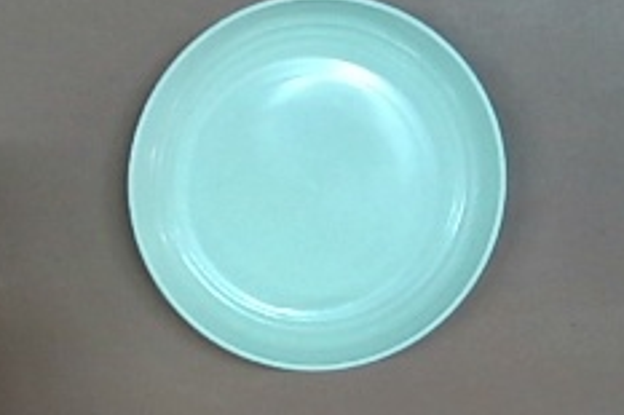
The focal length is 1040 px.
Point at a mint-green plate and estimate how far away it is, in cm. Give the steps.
Pixel: (317, 159)
Edge pixels: (129, 182), (504, 182)
Apparent span = 504 - 129 = 375 px
Actual span: about 19.9 cm
Depth = focal length * actual span / apparent span = 1040 * 19.9 / 375 = 55.2 cm
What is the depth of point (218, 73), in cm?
54.8
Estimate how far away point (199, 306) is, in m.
0.567
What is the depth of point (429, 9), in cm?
55.4
